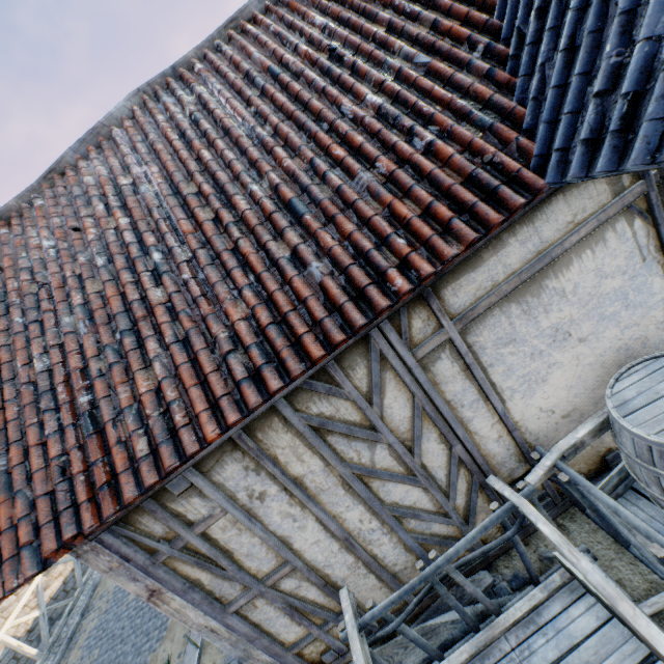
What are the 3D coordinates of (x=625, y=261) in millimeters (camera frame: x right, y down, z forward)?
(2347, -561, 2658)

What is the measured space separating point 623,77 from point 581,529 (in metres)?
3.60

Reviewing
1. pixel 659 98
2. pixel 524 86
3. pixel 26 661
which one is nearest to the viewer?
pixel 659 98

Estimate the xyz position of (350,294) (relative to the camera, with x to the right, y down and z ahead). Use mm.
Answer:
(131, -274, 2400)

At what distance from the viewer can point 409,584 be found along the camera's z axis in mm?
2697

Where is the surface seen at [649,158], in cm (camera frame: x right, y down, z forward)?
(154, -84, 161)

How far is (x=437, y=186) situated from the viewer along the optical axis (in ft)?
8.04

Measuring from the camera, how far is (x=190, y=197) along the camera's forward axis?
10.5 ft

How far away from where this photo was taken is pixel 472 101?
8.69 ft

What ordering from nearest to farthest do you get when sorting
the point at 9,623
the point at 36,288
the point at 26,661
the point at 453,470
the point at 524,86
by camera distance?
the point at 524,86
the point at 453,470
the point at 36,288
the point at 9,623
the point at 26,661

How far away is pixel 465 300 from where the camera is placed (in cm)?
253

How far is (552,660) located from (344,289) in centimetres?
324

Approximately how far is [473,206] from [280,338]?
1626 mm

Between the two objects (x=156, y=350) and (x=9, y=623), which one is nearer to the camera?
(x=156, y=350)

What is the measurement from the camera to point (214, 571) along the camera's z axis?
9.33ft

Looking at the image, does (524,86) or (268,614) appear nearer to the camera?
(524,86)

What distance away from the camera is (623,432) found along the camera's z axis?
2504 mm

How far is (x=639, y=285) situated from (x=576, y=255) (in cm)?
71

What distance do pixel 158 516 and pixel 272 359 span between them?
1555 millimetres

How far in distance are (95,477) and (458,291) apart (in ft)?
10.0

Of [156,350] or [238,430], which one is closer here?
[238,430]

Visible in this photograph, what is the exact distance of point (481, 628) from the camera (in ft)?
9.59

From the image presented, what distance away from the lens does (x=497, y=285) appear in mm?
2535
